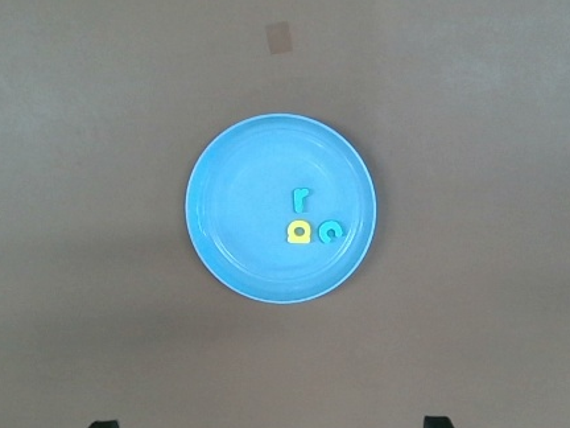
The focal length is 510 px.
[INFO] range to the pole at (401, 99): no pole in this image
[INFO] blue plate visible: true
